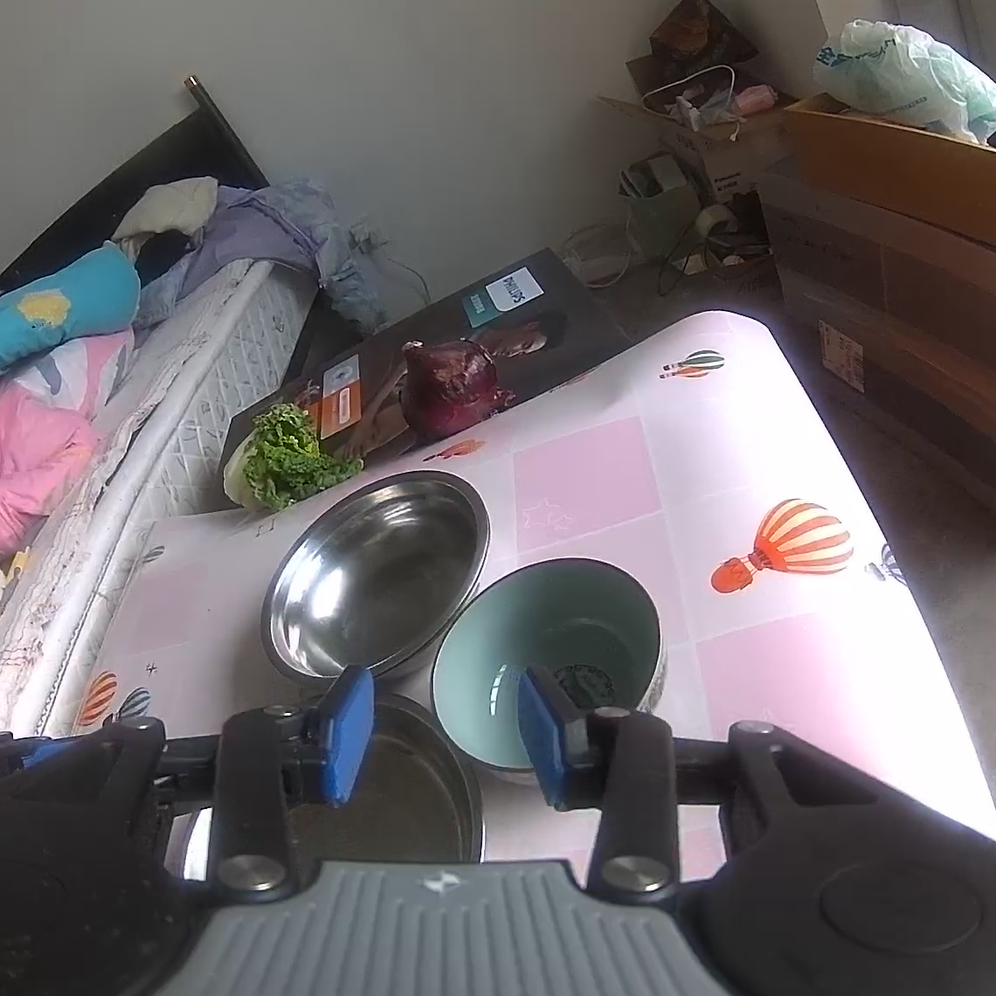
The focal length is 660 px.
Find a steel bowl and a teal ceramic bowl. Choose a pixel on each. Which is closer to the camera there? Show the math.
Steel bowl: pixel (372, 584), depth ≈ 47.3 cm
Teal ceramic bowl: pixel (581, 620), depth ≈ 32.8 cm
Comparison: 32.8 < 47.3
Closer: teal ceramic bowl
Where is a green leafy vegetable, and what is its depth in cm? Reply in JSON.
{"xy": [285, 466], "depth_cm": 65.7}
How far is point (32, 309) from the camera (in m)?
1.003
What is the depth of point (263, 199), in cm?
145.3
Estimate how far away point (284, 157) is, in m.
1.586
